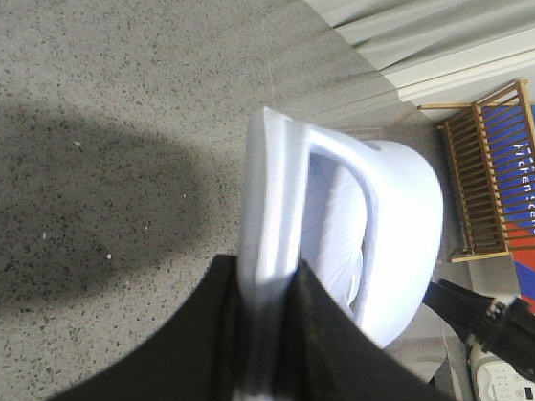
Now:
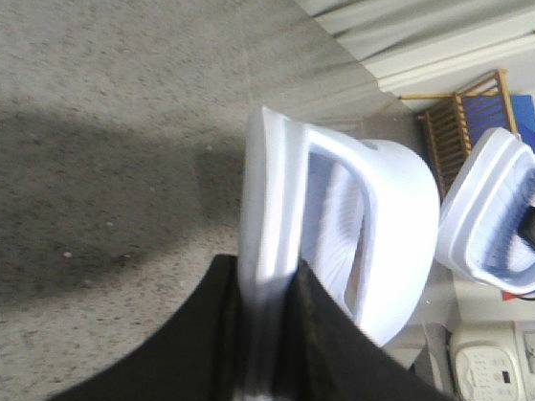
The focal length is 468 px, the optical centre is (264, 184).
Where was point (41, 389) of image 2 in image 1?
hidden
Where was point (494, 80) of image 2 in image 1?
[515, 91]
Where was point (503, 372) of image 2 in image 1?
[526, 388]
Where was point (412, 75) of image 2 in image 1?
[431, 85]
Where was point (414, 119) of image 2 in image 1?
[434, 129]
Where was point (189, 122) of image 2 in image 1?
[217, 130]
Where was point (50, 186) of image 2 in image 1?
[90, 191]
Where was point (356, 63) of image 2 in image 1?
[376, 73]
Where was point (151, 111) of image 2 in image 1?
[182, 120]
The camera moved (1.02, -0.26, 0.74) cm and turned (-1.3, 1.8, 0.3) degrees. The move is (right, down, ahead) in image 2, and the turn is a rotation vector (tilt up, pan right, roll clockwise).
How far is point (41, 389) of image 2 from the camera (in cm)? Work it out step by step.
Match in image 1: hidden, so can't triangulate
Depth by eye: about 25.1 cm
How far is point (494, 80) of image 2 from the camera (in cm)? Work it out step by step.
Match in image 1: (515, 91)
Lens distortion: small
Corrected for the turn = (515, 91) rotated by (1.3, -1.8, -0.3) degrees = (497, 80)
Disparity in x = 497 - 494 = 3 px, too small to triangulate
Depth by eye: about 128.6 cm
